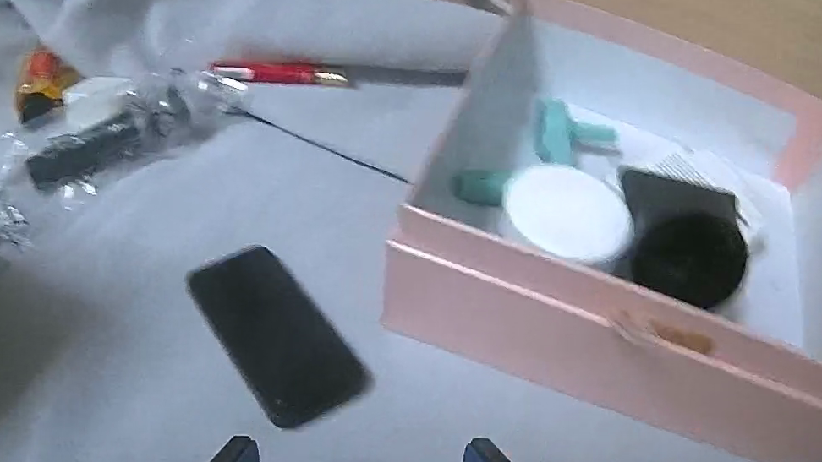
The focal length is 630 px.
Q: Determine whether the black phone-like slab is narrower than 18 mm. Write 1 for yes and 0 for no.
A: 0
Q: Depth reading at the black phone-like slab, in millimetres? Use a full sentence.
A: In this image, the depth of the black phone-like slab is roughly 241 mm.
Q: What is the distance between the camera and the pink box, in millimetres? Use a full sentence.
A: In this image, the depth of the pink box is roughly 192 mm.
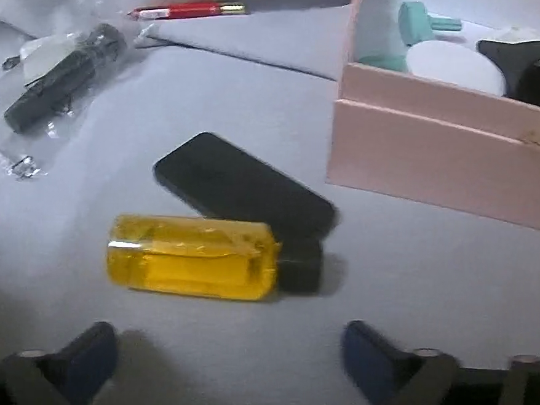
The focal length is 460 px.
Q: Determine whether the yellow bottle is narrower than 10 mm. Write 1 for yes and 0 for no.
A: 0
Q: Depth reading at the pink open box, in millimetres? Use a full sentence.
A: In this image, the depth of the pink open box is roughly 169 mm.
Q: What is the distance between the camera and the red pen, in millimetres? Use a full sentence.
A: In this image, the depth of the red pen is roughly 301 mm.
